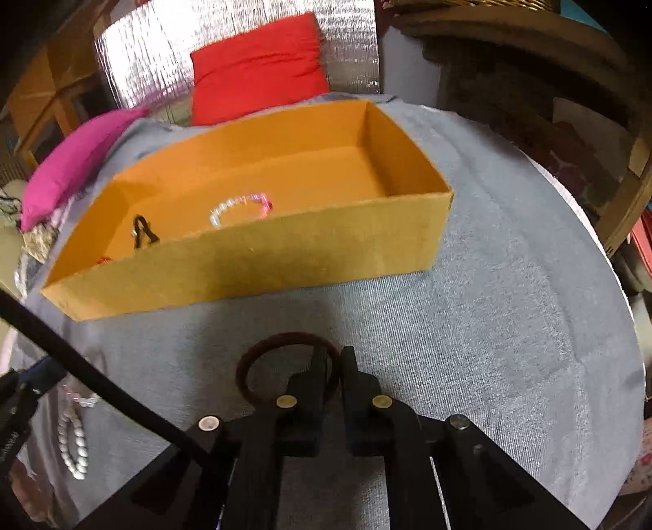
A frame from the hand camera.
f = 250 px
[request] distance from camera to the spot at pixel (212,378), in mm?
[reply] 133 mm.
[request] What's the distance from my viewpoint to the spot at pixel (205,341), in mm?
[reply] 147 mm.
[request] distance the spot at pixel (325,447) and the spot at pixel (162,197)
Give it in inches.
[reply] 14 in.
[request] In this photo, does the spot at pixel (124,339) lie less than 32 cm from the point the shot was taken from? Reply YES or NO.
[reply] YES.
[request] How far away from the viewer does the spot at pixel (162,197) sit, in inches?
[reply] 11 in.
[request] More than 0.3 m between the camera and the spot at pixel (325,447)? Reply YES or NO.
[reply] NO.
